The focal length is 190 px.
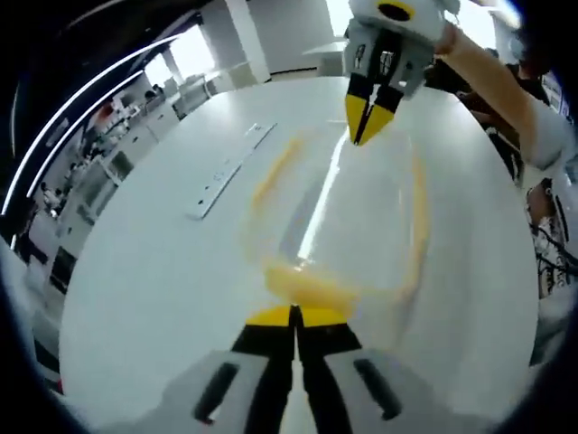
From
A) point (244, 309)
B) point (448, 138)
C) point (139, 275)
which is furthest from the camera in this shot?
point (448, 138)

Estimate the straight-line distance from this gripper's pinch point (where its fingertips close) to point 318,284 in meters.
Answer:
0.068

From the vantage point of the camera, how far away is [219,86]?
2187 mm

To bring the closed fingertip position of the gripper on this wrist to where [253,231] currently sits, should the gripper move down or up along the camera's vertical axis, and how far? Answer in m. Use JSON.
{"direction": "up", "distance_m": 0.032}

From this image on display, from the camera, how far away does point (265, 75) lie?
3.543m

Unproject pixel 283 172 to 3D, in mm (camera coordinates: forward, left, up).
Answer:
(296, 16, 71)

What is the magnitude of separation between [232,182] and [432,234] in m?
0.308

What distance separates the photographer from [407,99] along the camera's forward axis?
0.121 meters

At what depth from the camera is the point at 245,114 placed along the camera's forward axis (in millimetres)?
506

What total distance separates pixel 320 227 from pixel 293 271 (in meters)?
0.061

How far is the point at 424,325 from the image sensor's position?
0.128 metres

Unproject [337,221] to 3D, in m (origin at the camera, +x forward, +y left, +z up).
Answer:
(0.223, -0.052, -0.005)

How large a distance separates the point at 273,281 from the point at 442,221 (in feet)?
0.716

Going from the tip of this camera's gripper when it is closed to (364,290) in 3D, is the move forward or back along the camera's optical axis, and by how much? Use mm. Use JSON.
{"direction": "forward", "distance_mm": 44}

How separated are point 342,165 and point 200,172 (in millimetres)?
285

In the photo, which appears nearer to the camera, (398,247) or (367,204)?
(398,247)

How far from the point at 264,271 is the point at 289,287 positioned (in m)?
0.035

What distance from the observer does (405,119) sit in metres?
0.330

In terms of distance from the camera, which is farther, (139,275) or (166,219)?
(166,219)

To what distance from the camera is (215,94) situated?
2.200 metres

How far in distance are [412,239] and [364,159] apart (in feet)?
0.486

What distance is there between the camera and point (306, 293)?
180 mm

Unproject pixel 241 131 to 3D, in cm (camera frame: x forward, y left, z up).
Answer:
(43.0, 12.9, 21.3)

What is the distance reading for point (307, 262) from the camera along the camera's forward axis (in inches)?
7.86

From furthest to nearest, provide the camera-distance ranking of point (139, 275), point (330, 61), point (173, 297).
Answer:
point (330, 61) > point (139, 275) > point (173, 297)

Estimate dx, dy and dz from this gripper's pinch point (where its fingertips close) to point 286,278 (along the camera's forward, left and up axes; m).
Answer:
(0.070, 0.004, -0.015)
